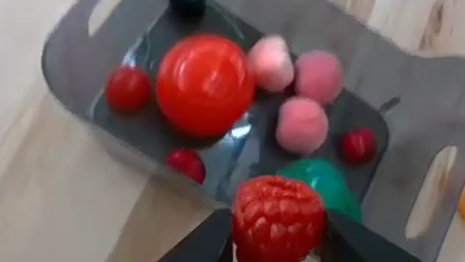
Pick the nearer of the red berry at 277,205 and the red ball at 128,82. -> the red berry
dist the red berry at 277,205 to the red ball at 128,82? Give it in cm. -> roughly 16.4 cm
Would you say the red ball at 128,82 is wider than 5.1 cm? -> nope
